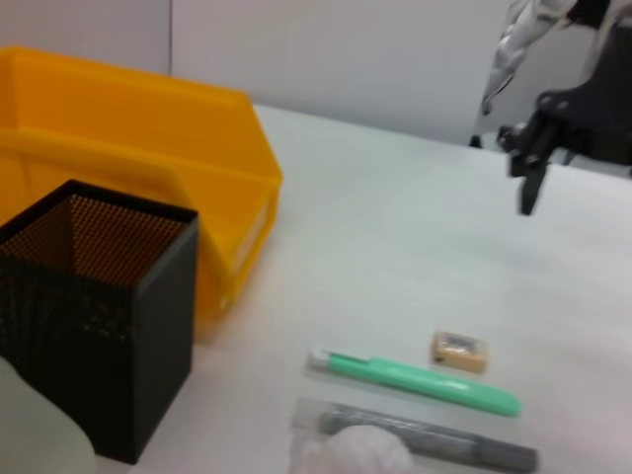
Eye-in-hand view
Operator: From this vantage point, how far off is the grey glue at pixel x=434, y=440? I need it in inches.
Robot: 12.7 inches or so.
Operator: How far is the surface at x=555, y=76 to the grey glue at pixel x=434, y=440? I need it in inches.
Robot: Close to 86.3 inches.
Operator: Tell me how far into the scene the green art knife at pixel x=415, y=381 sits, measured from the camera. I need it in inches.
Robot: Maybe 14.3 inches.
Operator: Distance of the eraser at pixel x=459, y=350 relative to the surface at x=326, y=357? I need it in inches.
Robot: Just about 3.5 inches.
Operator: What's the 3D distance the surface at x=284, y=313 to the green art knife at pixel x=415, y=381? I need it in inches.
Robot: About 4.1 inches apart.
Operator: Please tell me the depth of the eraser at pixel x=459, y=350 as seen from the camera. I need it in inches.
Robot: It's roughly 15.3 inches from the lens.
